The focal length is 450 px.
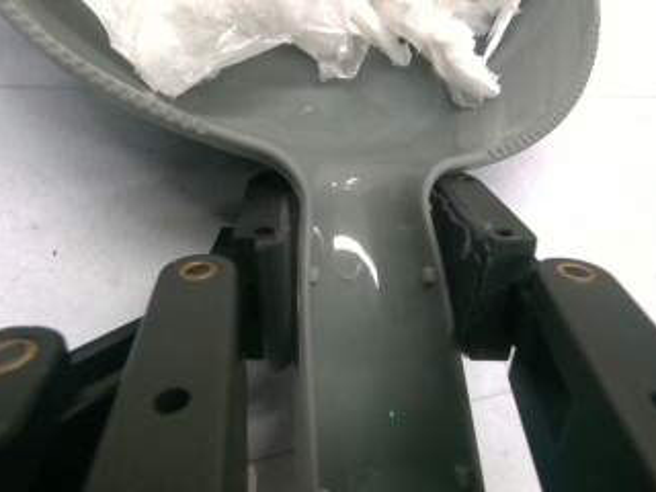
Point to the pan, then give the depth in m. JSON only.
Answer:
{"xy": [359, 113], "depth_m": 0.116}

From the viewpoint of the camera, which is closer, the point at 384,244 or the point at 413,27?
the point at 384,244

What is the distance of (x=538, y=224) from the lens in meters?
0.137

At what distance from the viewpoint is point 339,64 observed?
115mm

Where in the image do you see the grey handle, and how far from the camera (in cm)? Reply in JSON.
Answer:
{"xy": [363, 339], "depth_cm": 8.2}

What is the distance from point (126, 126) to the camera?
110 millimetres

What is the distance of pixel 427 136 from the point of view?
4.64 inches

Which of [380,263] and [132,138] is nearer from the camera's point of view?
[380,263]

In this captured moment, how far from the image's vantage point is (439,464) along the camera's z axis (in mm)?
73

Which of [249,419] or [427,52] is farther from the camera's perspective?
[427,52]

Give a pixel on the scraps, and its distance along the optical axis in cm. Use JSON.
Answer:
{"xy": [308, 31], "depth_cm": 11.0}

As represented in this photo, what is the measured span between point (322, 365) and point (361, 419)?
0.036ft

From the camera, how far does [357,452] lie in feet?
0.240

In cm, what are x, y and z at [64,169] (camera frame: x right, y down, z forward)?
(-6.1, -1.8, 10.2)

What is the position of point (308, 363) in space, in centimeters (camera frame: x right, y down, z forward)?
(-0.3, 2.1, 7.8)

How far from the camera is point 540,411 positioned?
70 mm

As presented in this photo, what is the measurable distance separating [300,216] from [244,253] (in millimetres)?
18

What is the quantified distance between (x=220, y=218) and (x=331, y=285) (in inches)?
1.53

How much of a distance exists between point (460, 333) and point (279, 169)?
4.8 cm

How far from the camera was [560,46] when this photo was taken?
0.403ft
